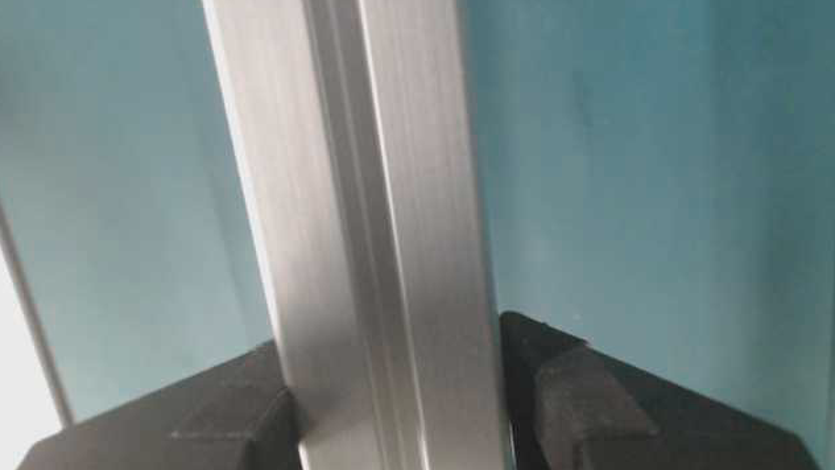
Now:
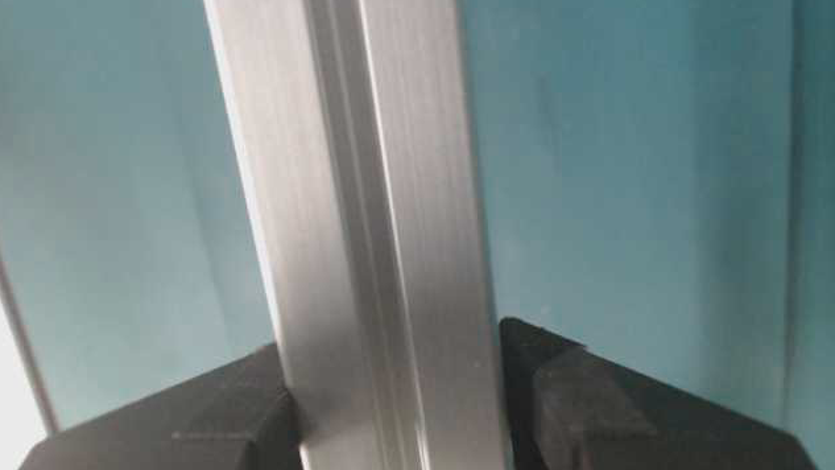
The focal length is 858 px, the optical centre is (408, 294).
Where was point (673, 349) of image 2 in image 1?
[710, 357]
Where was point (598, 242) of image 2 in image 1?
[632, 244]
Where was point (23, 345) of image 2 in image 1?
[38, 341]
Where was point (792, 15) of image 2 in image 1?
out of view
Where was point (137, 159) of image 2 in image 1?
[155, 152]
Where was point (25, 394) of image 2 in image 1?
[41, 390]
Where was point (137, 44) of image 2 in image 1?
[155, 33]
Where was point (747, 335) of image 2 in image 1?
[789, 345]
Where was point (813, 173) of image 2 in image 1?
out of view
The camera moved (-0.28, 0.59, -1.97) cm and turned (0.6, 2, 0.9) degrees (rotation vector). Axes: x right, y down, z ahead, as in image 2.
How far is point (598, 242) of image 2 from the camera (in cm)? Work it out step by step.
Same point in image 1: (632, 244)
Lens distortion: small
Corrected for the turn = (632, 244) rotated by (-0.6, -2, -0.9) degrees = (599, 250)
Parallax in y = 250 − 242 = 8 px, too small to triangulate
Depth ≈ 48.0 cm
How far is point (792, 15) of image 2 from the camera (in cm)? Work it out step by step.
Same point in image 1: out of view, so can't triangulate
Depth ≈ 42.3 cm
